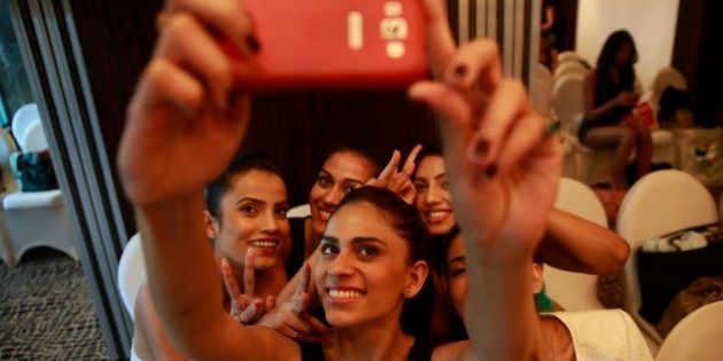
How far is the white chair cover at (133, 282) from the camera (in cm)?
129.2
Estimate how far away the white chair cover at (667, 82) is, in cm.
356.4
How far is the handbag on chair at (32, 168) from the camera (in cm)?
271.9
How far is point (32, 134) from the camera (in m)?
2.955
